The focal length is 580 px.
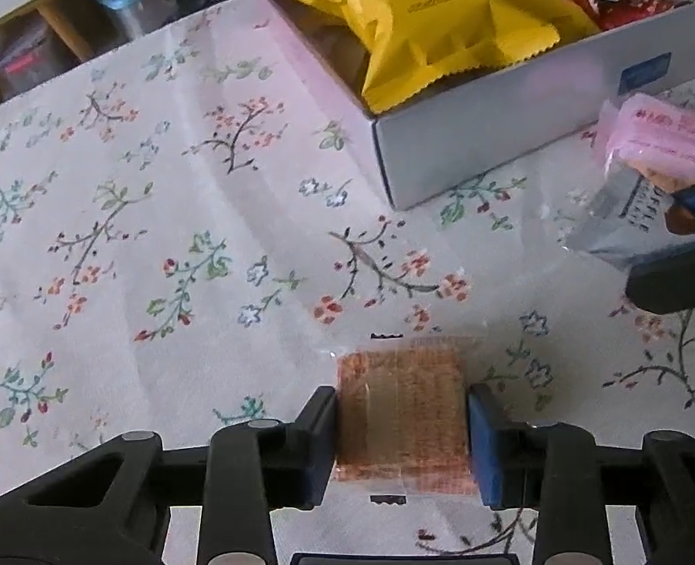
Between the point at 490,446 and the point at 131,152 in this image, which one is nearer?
the point at 490,446

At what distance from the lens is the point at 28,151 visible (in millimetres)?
306

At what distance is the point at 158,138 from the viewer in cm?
28.1

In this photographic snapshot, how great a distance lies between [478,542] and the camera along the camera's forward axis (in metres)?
0.147

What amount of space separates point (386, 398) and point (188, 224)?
0.449ft

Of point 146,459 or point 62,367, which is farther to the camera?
point 62,367

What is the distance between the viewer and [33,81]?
0.954 meters

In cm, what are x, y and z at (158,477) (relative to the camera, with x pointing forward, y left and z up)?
(9.1, 3.3, -3.3)

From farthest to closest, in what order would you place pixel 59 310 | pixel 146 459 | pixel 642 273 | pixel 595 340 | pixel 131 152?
1. pixel 131 152
2. pixel 59 310
3. pixel 595 340
4. pixel 642 273
5. pixel 146 459

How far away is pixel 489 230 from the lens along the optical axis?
20.7 centimetres

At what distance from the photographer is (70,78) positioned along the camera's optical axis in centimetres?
34.3

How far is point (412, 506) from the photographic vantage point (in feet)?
0.516

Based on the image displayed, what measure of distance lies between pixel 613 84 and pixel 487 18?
0.067m

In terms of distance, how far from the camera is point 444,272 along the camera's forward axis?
20.1 centimetres

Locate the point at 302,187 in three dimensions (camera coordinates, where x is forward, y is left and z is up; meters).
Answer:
(0.240, 0.019, 0.040)

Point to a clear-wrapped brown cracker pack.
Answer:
(403, 418)

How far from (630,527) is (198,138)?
247 mm

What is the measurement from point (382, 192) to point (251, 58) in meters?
0.147
